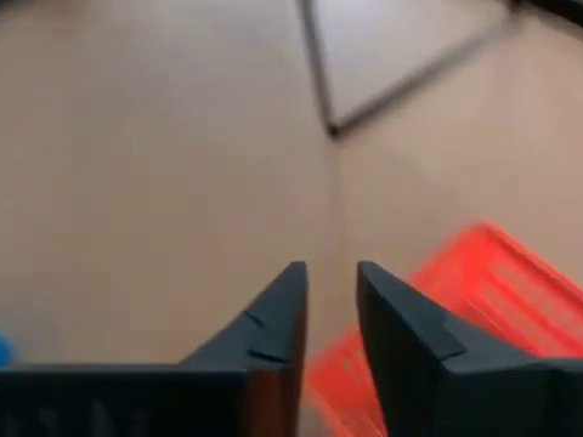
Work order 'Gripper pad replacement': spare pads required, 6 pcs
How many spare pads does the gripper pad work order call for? The work order calls for 6 pcs.
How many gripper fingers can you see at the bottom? There are two gripper fingers.
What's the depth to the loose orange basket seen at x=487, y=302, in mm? 200 millimetres
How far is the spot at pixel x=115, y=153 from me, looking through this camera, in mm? 281 millimetres
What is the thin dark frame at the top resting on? the beige floor or surface
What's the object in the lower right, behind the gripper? It looks like a red plastic basket with slotted sides.
